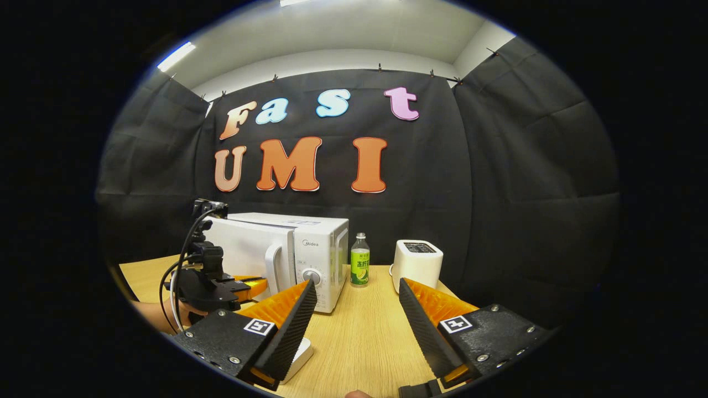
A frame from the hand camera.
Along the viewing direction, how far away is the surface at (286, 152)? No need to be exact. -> 78cm.
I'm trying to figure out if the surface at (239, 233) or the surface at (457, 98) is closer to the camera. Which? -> The surface at (239, 233).
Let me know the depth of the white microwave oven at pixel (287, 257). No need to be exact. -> 32cm.
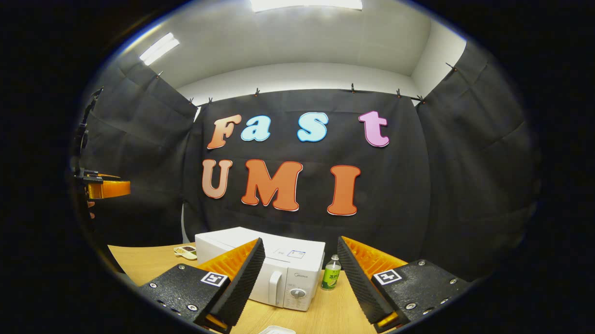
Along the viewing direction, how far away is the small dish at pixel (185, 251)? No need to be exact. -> 51cm.
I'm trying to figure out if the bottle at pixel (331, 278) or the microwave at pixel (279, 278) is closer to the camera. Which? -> The microwave.
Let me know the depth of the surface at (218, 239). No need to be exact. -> 40cm.
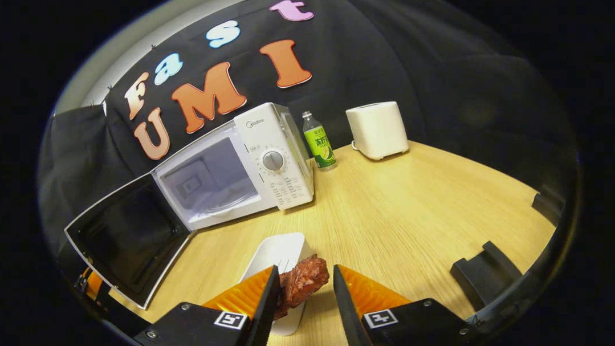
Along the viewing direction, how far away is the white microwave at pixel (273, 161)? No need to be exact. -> 34cm.
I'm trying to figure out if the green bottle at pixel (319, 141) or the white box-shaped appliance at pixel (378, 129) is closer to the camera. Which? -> The white box-shaped appliance.
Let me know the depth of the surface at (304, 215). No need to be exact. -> 36cm.
